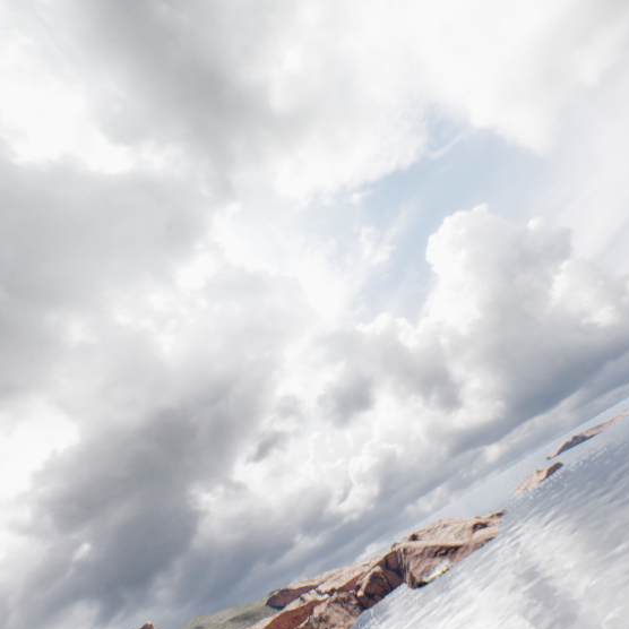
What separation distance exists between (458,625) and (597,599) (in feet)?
89.3

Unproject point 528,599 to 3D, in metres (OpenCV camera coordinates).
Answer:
(31.97, 42.20, 54.49)

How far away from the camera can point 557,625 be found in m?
43.2

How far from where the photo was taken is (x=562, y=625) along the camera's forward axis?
42.4m

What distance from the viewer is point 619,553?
50972 mm

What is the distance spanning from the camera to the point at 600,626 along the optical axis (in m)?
38.0

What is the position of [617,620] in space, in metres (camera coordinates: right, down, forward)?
(30.83, 31.04, 37.23)

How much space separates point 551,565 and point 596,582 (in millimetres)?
17245

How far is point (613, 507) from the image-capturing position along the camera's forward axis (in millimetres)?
71098

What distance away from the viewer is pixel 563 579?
53601 mm

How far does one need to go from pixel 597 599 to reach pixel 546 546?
3409cm

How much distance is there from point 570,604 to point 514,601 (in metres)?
14.0

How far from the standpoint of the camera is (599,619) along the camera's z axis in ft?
129

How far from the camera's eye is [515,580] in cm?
6497

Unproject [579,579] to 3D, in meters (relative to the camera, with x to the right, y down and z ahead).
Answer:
(36.74, 36.56, 50.52)

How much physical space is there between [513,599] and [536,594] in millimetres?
5367

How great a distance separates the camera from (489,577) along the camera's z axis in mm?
75870
